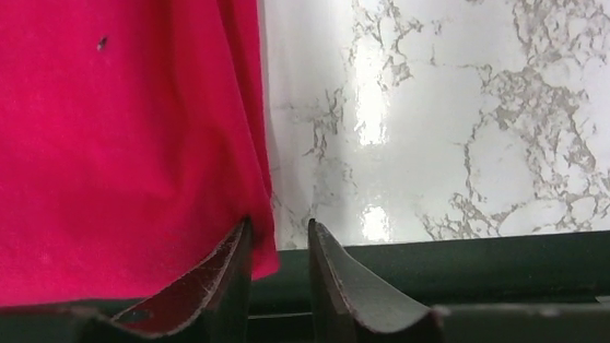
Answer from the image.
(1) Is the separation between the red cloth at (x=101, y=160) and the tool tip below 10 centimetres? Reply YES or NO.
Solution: YES.
